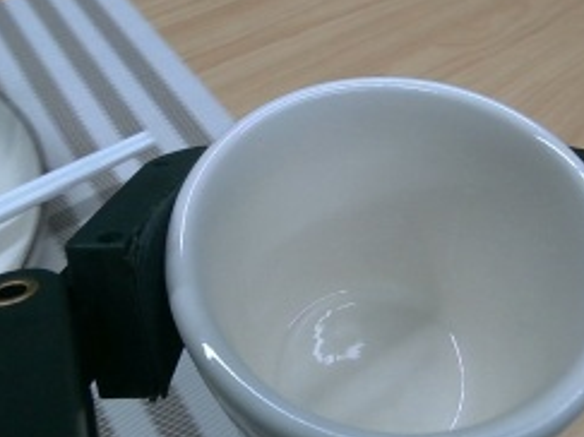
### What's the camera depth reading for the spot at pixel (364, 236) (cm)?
11.6

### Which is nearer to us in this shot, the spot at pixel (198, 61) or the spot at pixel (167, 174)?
spot at pixel (167, 174)

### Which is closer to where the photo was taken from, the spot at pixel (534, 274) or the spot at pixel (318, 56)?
spot at pixel (534, 274)

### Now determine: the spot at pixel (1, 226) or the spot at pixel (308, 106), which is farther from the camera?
spot at pixel (1, 226)

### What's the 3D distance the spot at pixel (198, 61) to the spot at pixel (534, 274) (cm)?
23.7

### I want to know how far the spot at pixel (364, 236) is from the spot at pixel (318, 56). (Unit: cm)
19.5

